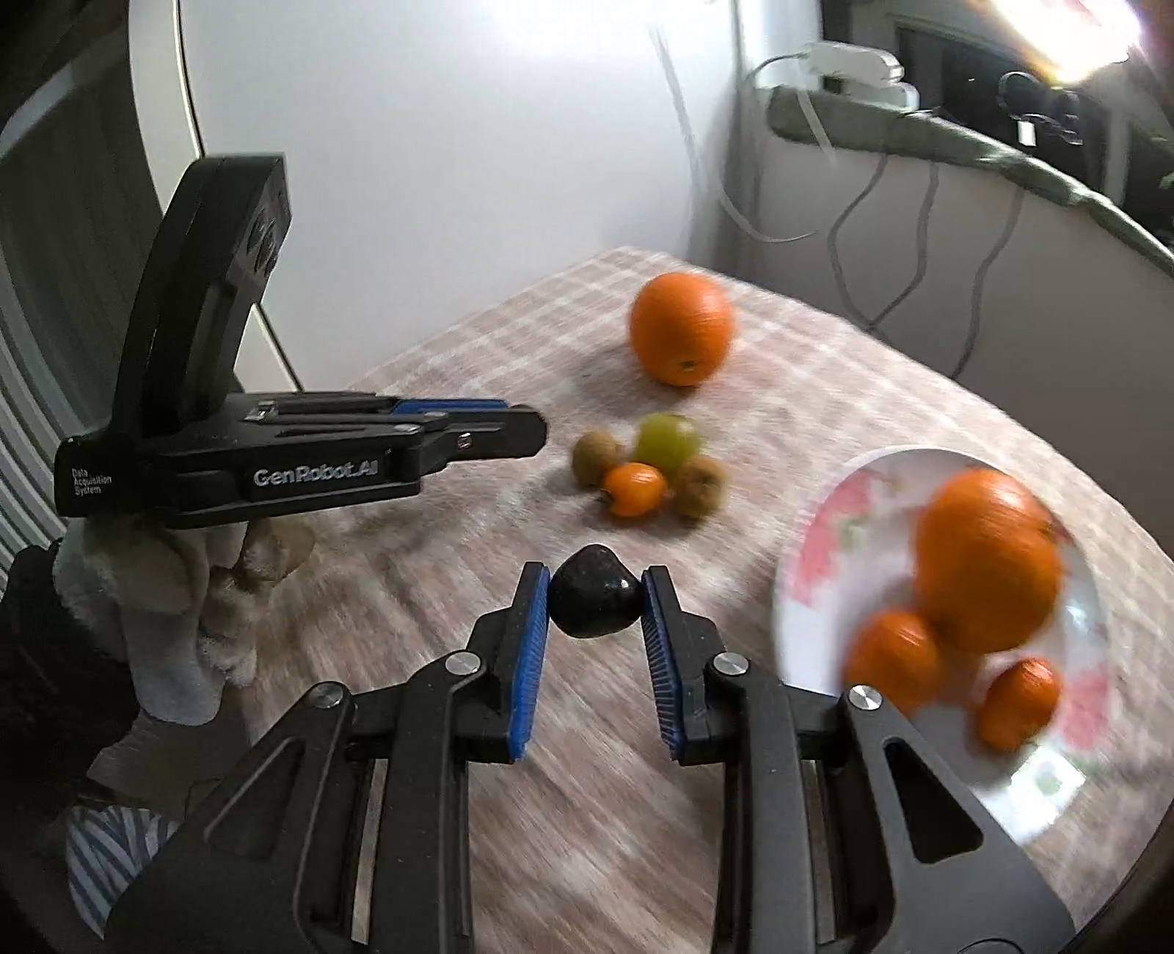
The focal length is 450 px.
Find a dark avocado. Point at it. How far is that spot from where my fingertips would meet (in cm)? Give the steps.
Where the fingertips would meet: pixel (593, 588), depth ≈ 12.9 cm
Dark avocado: pixel (595, 591), depth ≈ 11.3 cm
Forward = object depth − fingertip depth = 11.3 − 12.9 = -1.6 cm
Right of the fingertips ≈ 0.0 cm
Down from the fingertips ≈ -0.4 cm
Distance = √(forward² + right² + down²) = √((-1.6)² + 0.0² + (-0.4)²) = 1.6 cm
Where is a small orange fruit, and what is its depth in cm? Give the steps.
Location: (635, 490)
Opposite edges: (608, 498), (665, 480)
Size in pixels = √((665 − 608)² + (498 − 480)²) = 60 px
Physical size ≈ 2.7 cm
Depth = focal length × physical size ÷ size in pixels = 450 × 2.7 ÷ 60 = 20.2 cm
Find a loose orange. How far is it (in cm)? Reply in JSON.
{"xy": [683, 327], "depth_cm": 23.3}
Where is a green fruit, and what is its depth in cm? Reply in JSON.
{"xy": [666, 442], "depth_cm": 20.6}
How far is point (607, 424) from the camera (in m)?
0.25
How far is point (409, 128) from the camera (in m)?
0.26
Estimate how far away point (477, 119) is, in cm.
28.8
